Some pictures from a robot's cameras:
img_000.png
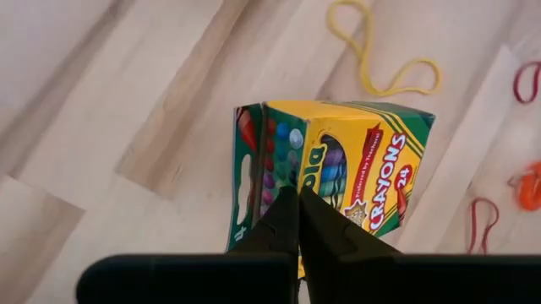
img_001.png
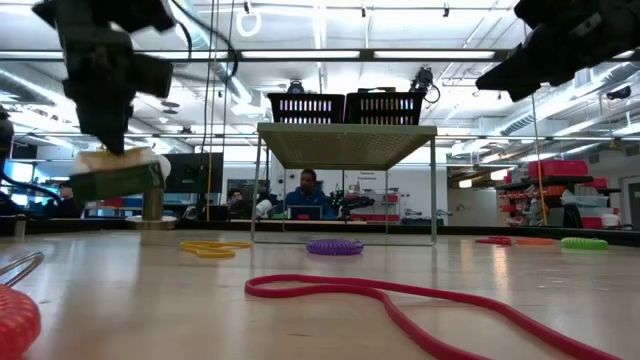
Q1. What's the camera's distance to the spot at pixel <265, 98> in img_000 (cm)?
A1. 20.0

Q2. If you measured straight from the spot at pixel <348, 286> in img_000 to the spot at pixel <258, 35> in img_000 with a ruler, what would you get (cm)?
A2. 18.2

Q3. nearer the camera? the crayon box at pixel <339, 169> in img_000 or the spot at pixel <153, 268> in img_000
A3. spot at pixel <153, 268> in img_000

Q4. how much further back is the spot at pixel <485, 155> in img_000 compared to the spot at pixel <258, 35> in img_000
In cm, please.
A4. 7.5

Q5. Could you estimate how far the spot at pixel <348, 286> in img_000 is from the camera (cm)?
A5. 5.2

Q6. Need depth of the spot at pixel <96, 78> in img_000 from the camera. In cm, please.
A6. 16.8

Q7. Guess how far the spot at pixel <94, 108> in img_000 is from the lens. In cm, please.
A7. 16.9

